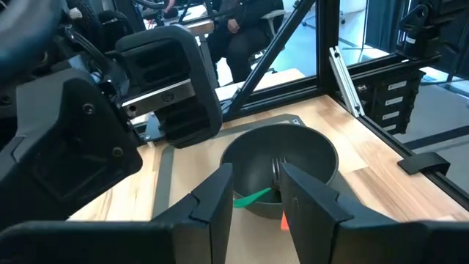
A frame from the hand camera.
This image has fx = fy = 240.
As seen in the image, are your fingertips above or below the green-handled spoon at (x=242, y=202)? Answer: above
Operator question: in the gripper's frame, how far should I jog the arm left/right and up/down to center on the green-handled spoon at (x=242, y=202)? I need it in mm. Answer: 4 left, then 101 down
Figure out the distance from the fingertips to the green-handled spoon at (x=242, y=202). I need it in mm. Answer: 155
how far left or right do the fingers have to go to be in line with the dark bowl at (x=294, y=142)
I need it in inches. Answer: 3.0 right
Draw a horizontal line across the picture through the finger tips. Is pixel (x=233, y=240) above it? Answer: no
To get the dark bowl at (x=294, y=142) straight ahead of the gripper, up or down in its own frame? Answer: down
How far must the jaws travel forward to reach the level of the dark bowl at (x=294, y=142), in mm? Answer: 239
